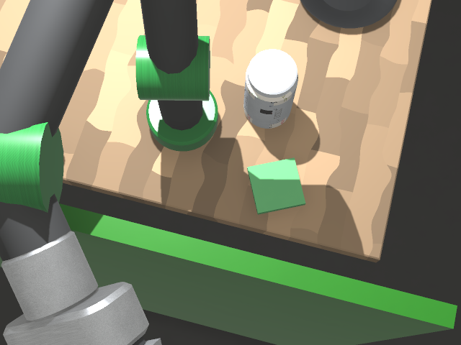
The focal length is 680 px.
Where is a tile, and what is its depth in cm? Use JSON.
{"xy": [276, 185], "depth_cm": 95.2}
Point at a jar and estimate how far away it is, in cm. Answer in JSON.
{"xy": [270, 88], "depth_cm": 86.4}
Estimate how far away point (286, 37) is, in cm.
102.6
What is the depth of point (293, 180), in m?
0.954
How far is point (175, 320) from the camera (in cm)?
164.7
